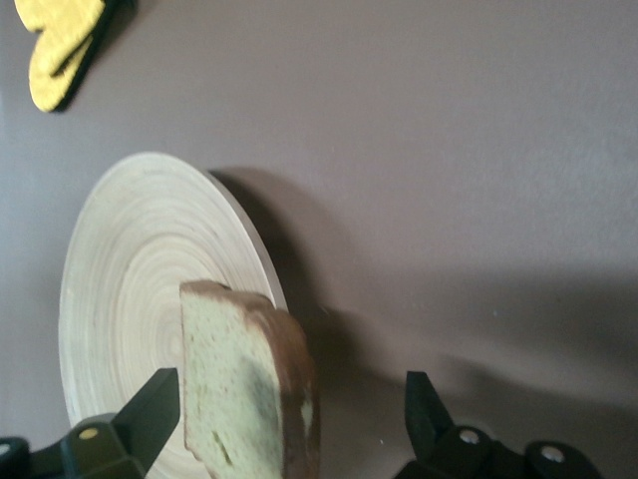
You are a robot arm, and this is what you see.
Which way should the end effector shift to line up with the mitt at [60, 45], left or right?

Left.

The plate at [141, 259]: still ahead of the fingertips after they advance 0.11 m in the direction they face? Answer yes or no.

Yes.

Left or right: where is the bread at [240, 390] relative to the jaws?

Left.

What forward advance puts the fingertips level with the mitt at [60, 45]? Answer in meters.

0.274 m.

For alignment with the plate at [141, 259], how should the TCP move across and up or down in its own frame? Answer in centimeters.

Left by 14.2 cm and up by 2.4 cm.

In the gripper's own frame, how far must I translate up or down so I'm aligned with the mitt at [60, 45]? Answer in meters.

Up by 0.238 m.

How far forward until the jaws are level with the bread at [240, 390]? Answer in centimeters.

2.6 cm.

